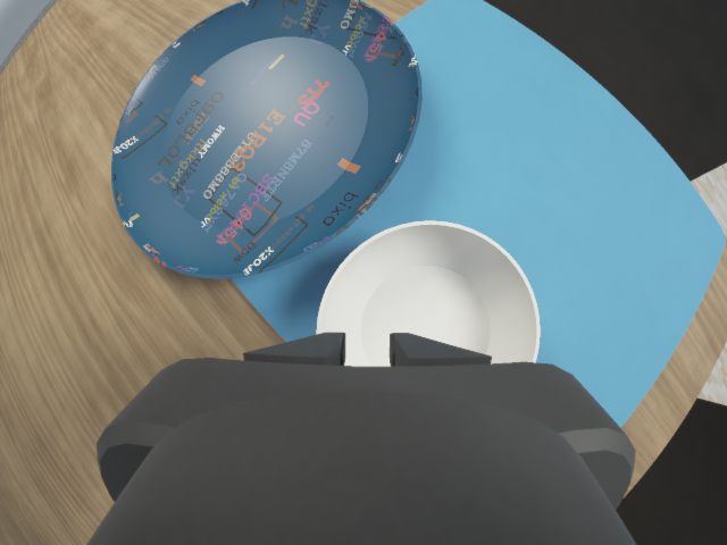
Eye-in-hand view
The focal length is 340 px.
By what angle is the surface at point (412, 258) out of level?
43°

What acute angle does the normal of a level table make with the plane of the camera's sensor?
81°

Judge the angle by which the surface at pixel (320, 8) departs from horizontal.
38°

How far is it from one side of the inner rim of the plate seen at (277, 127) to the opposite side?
22.9 cm

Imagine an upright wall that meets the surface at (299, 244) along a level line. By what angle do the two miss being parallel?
49°

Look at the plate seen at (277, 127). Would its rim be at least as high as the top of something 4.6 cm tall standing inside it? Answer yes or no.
no

